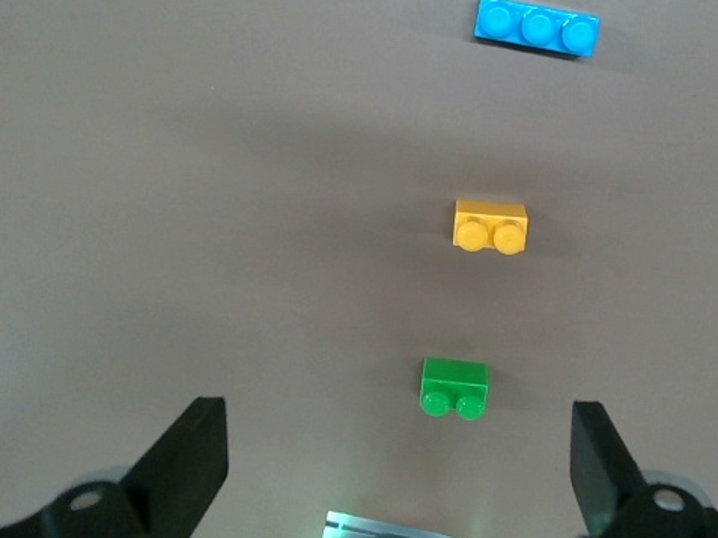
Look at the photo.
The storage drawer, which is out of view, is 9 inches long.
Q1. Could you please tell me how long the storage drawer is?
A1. The storage drawer is 9 inches long.

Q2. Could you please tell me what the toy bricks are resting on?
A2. The toy bricks are resting on a plain grey-brown surface.

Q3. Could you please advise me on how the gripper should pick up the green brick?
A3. Please line the fingers up with two opposite sides of the green brick and close them gently so that it doesn't slip or tip.

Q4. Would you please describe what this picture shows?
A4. The picture shows a blue, a yellow-orange and a green toy brick spread out on a plain grey-brown surface, with two black gripper fingers at the lower corners and part of a pale, shiny object at the bottom edge.

Q5. How much is the width of the green two-stud brick at (455, 388) in millimeters? Reply in plain English.
A5. Somewhere near 65 millimeters.

